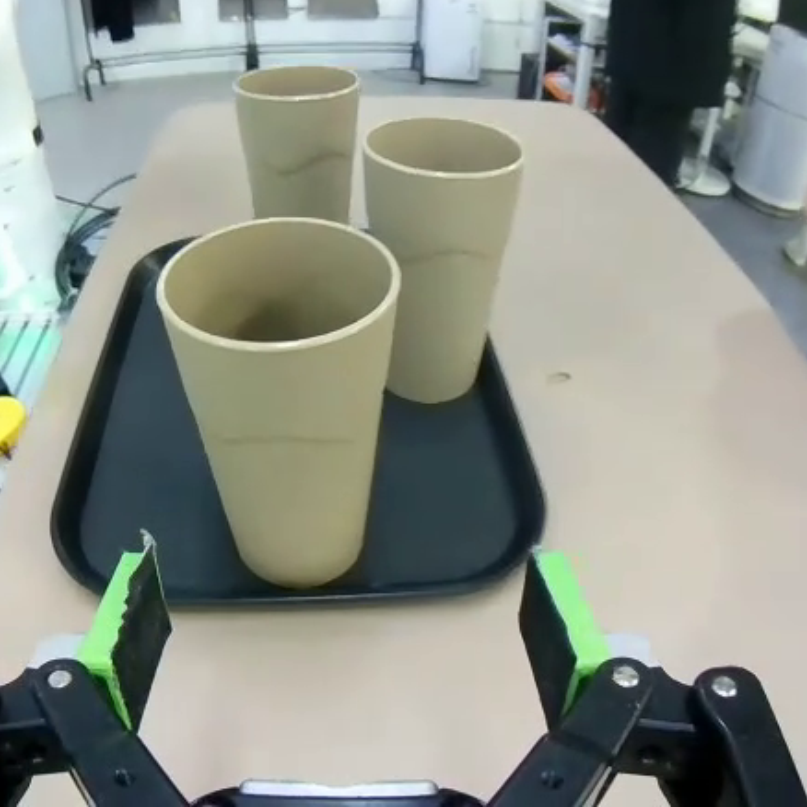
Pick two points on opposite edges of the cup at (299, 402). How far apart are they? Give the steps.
Actual span ≈ 7.4 cm
Opposite edges: (184, 386), (381, 414)
Apparent span = √((381 - 184)² + (414 - 386)²) = 199 px
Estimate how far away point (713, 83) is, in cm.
177.6
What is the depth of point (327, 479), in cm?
25.8
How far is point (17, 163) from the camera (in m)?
0.683
